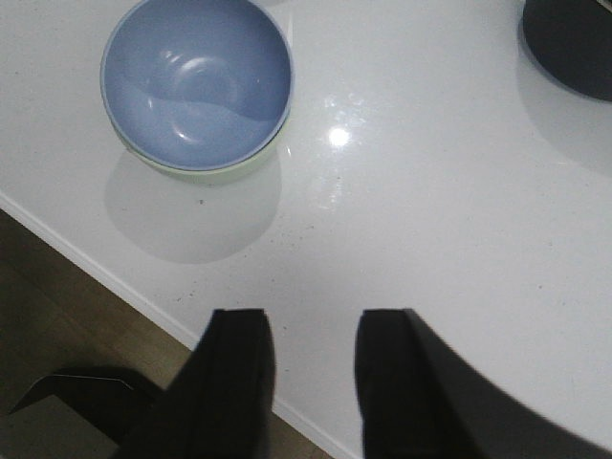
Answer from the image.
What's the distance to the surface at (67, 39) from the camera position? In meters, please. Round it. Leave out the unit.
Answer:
0.43
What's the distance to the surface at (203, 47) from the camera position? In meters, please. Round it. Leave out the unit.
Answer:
0.38
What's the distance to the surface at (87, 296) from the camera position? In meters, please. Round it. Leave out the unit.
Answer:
1.02
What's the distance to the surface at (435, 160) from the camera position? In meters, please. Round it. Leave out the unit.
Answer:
0.40
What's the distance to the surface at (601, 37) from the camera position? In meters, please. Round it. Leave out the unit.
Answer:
0.38
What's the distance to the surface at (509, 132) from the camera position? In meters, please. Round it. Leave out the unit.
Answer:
0.42
